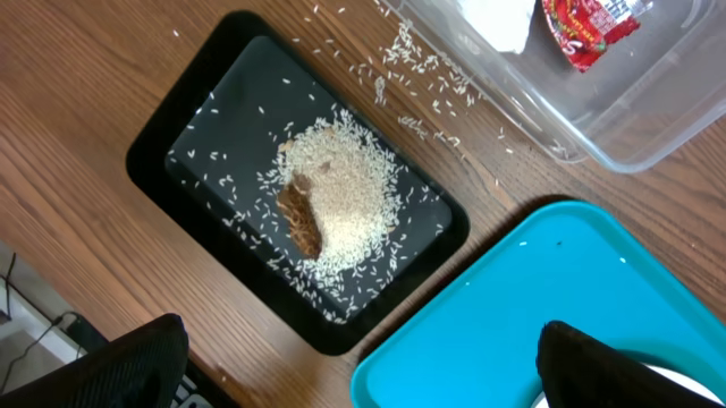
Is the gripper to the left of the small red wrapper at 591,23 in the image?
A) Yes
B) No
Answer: A) Yes
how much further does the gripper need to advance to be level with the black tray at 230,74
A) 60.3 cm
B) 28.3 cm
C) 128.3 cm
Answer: B) 28.3 cm
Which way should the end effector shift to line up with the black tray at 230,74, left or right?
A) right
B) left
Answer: B) left
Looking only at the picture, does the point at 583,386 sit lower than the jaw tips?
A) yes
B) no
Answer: A) yes
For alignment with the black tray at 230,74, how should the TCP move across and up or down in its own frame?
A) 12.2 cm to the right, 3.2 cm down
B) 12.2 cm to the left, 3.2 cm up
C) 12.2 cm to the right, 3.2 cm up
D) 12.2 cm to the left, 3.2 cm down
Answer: B) 12.2 cm to the left, 3.2 cm up
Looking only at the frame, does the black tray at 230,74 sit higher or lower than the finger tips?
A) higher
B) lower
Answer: A) higher
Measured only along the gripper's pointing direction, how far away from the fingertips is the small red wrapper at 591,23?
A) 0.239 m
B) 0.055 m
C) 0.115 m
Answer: A) 0.239 m
